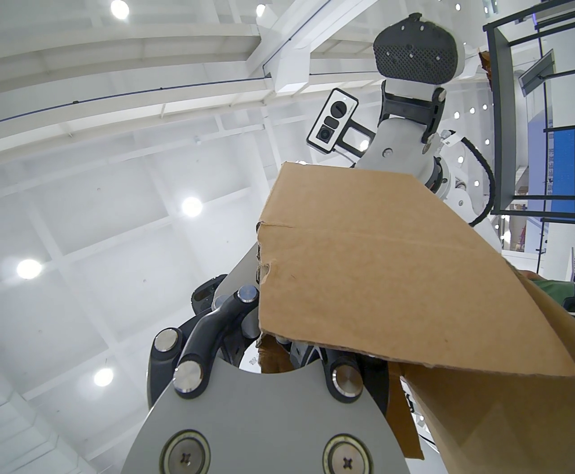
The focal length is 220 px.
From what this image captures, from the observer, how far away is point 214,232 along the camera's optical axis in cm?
390.8

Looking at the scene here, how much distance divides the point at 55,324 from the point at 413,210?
5.123 m

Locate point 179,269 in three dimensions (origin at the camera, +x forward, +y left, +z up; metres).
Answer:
(3.866, 1.647, -0.641)

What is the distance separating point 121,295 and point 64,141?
2450mm

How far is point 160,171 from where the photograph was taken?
3464 mm

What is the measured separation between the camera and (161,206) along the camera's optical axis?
3.577 meters

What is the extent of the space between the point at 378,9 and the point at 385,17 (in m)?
0.188

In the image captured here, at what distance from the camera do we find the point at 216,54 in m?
3.348

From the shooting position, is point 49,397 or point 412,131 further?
point 49,397

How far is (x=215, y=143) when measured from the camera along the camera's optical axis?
3658 millimetres

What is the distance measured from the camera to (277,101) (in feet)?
12.497

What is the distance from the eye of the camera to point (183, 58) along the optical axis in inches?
124.11

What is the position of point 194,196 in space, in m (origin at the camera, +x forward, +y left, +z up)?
(3.701, 1.329, 0.630)

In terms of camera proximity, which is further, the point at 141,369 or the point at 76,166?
the point at 141,369

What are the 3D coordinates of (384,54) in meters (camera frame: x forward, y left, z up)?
(0.134, -0.076, 0.120)

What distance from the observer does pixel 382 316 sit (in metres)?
0.064

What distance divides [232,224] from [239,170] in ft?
3.171

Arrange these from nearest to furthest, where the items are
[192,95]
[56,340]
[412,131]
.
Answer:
[412,131] < [192,95] < [56,340]

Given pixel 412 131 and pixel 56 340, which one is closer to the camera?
pixel 412 131

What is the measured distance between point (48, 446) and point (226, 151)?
5.716m

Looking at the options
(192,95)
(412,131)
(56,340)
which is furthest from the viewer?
(56,340)

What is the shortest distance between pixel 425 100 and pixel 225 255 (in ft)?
13.309

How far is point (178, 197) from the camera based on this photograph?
11.877 ft
